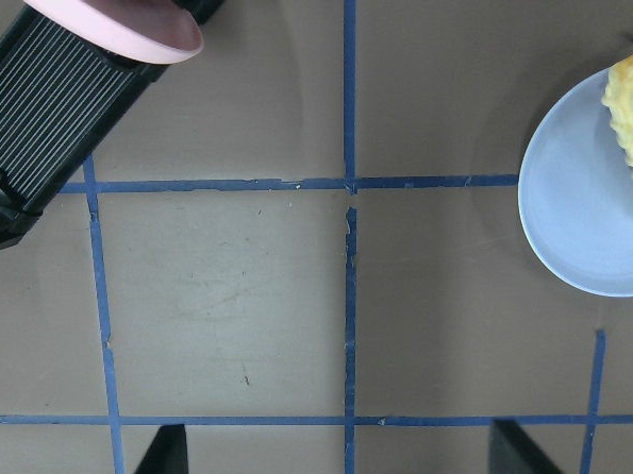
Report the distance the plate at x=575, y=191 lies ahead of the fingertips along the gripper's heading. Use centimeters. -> 29.2
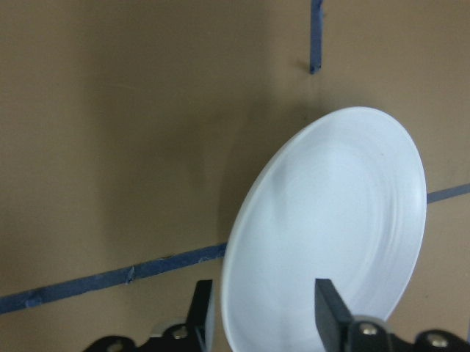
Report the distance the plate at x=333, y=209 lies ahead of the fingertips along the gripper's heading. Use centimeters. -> 12.2
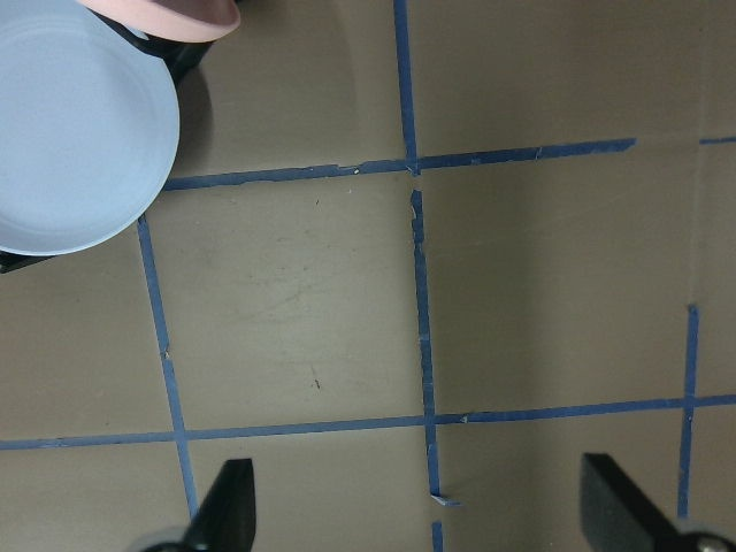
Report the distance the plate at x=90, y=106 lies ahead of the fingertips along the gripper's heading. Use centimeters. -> 28.6
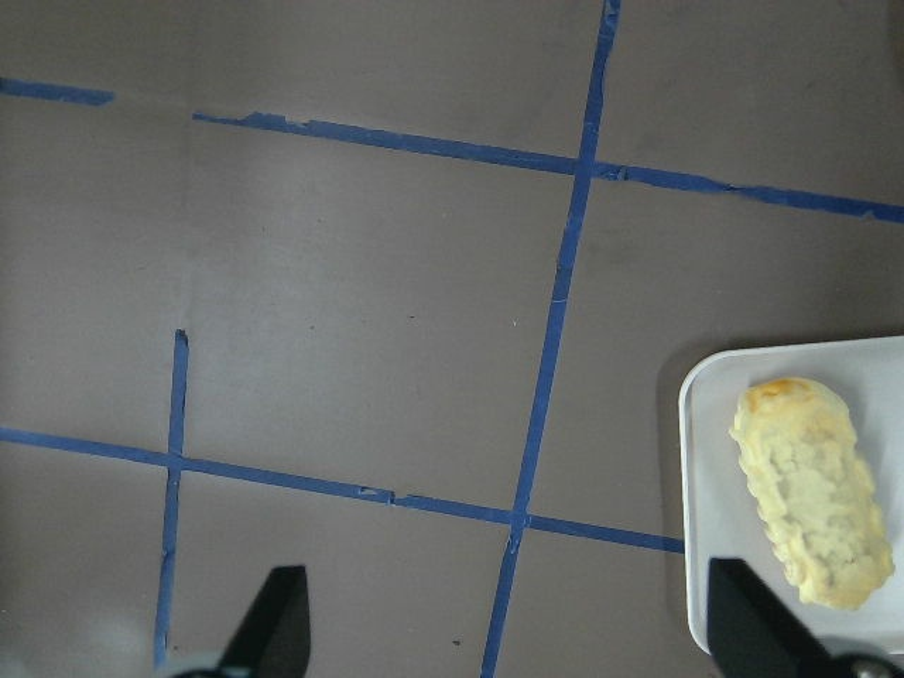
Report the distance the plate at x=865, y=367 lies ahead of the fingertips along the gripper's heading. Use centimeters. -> 25.4
